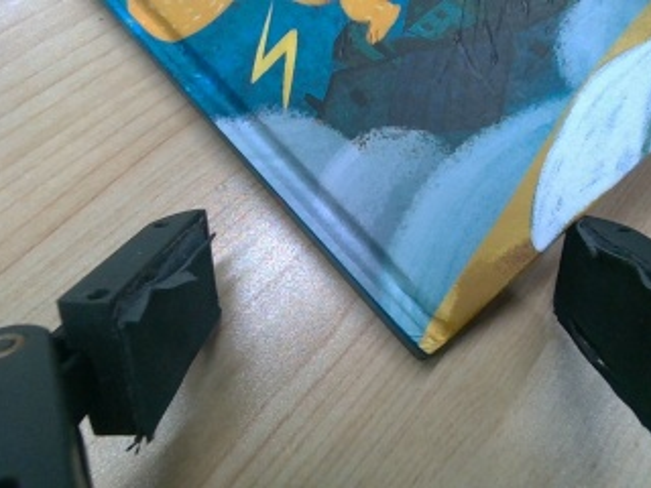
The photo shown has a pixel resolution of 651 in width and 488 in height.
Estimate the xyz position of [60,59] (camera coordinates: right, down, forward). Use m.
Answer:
(-0.077, -0.054, 0.134)

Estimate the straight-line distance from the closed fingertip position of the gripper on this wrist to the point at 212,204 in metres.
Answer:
0.048

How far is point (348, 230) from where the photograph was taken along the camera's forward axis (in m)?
0.100

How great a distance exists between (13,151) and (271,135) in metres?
0.069

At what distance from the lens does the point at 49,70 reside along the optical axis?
0.434 feet

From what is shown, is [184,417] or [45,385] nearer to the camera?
[45,385]

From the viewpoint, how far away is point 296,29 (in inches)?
4.68

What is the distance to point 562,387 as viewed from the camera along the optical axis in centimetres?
9.7

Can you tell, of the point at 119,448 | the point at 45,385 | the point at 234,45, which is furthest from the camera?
the point at 234,45

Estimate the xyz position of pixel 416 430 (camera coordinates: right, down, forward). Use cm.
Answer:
(2.0, 4.0, 9.4)

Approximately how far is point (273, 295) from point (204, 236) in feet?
0.077

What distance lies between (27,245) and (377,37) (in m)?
0.101

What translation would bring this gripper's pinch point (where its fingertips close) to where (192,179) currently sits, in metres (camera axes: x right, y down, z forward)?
(-0.053, -0.019, 0.007)

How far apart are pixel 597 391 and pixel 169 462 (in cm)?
9.4

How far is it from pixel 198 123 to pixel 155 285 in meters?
0.064

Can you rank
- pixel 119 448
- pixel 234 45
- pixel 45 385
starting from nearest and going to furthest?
pixel 45 385
pixel 119 448
pixel 234 45

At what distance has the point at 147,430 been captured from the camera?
0.070 metres

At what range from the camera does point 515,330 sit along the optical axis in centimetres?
10.2

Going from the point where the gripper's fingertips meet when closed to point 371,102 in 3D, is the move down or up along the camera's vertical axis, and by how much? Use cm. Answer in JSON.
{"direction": "up", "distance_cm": 3.7}

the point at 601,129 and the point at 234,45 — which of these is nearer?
the point at 601,129

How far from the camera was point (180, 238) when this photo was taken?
83 millimetres

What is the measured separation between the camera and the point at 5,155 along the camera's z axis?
0.395 ft

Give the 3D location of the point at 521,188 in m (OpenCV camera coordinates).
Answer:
(0.044, -0.013, 0.097)

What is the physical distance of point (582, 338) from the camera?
0.085m

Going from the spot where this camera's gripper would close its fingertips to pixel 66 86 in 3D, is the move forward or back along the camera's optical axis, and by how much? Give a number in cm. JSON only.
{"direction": "forward", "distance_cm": 1.9}

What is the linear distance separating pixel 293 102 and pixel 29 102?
0.076m

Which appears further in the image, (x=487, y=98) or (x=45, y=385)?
(x=487, y=98)
